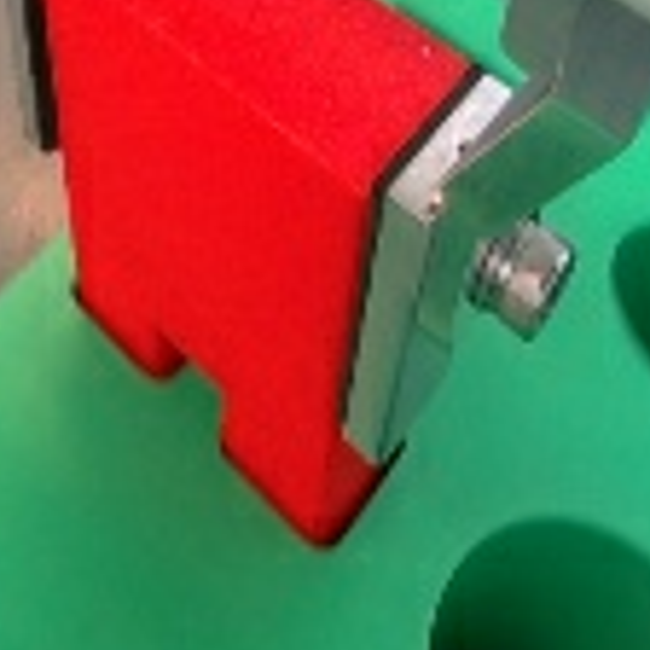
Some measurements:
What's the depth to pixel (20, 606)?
14.0 cm from the camera.
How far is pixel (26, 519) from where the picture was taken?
That's 14.8 cm.
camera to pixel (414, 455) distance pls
Estimated at 16.8 cm.
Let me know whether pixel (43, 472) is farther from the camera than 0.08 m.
yep
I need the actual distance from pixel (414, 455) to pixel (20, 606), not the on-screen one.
About 7.3 cm.
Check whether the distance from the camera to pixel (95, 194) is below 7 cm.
nope
